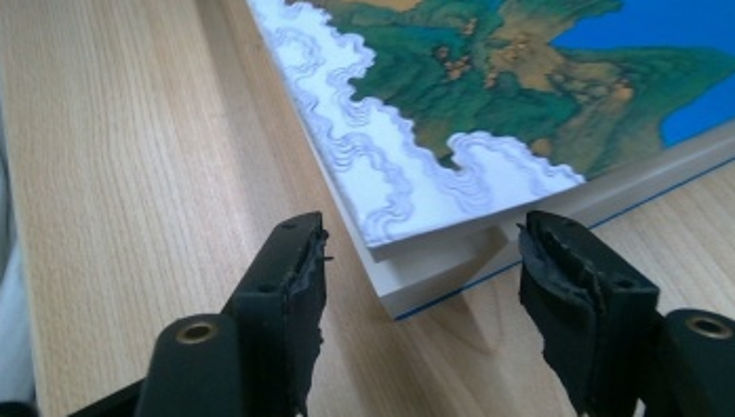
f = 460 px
(1) Find the book. Give the pixel, then the depth in cm. If it isn't there, say can't see it.
Solution: [531, 87], 11 centimeters
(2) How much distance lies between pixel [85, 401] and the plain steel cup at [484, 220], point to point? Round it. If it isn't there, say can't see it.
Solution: can't see it
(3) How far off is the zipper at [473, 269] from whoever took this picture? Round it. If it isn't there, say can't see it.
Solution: can't see it
(4) Let me know the depth of pixel [683, 293]. Round it.
Solution: I'd estimate 12 centimeters.
